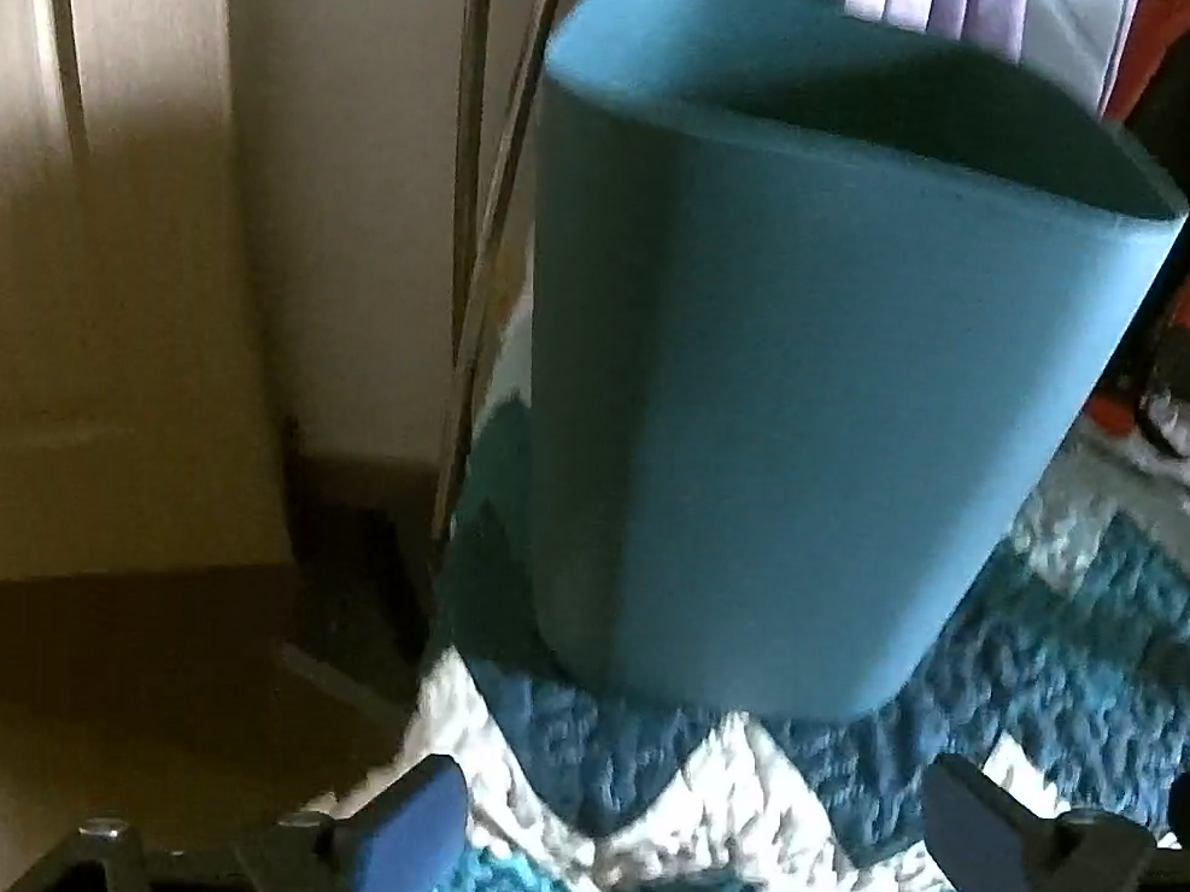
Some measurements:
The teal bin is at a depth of 24.6 centimeters.
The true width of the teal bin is 19.6 centimeters.
